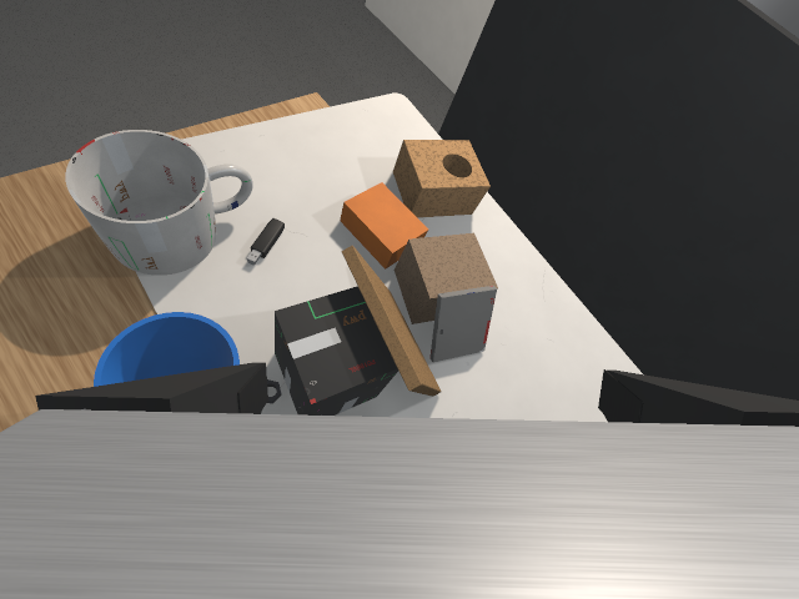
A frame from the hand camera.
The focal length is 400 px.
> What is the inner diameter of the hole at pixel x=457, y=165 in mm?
35
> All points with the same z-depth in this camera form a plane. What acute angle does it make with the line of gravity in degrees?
58
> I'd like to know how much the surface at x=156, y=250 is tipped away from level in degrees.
88
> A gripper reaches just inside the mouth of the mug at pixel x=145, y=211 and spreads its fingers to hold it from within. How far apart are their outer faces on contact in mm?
89
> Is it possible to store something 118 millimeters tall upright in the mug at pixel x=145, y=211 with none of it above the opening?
No.
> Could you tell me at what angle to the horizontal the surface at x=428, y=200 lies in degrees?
90
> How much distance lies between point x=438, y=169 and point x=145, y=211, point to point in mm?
289
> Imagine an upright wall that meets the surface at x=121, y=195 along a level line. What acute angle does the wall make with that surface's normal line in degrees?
86
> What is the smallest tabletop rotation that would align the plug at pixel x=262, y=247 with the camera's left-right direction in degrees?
70
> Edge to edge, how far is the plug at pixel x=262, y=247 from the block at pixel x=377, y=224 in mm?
58
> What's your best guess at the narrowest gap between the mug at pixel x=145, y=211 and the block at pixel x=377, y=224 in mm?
86
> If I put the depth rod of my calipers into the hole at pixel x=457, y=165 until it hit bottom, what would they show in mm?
25
